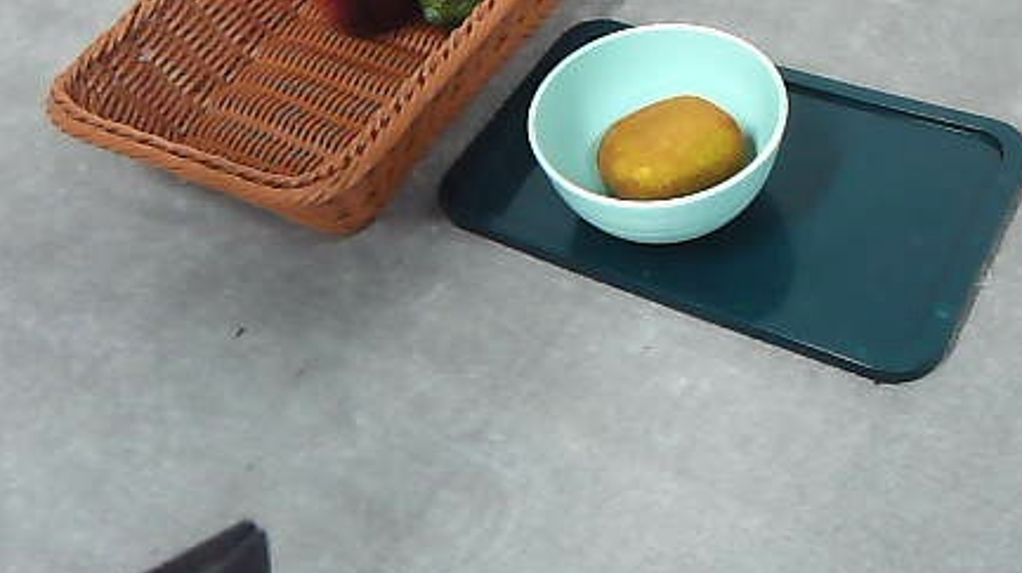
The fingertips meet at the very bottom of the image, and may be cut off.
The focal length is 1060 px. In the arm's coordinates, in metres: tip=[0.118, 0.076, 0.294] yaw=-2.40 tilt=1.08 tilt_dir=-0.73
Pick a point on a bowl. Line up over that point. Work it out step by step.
Bowl: pixel (631, 67)
Where the gripper would land: below the picture
Gap right in the picture ≈ -0.052 m
Gap up in the picture ≈ 0.371 m
Picture right, in the arm's axes = (cos(yaw), sin(yaw)) = (cos(-2.40), sin(-2.40)) = (-0.737, -0.675)
Picture up, in the arm's axes = (-sin(yaw), cos(yaw)) = (0.675, -0.737)
Move = gap right · picture right + gap up · picture up = -0.052 · (-0.737, -0.675) + 0.371 · (0.675, -0.737) = (0.289, -0.238) m
Target = tip + move = (0.118, 0.076) + (0.289, -0.238) = (0.407, -0.162) m
Length of the move = √(0.289² + (-0.238)²) = 0.374 m
Lined up already (within 0.02 m)? 0.374 ≥ 0.02, so no
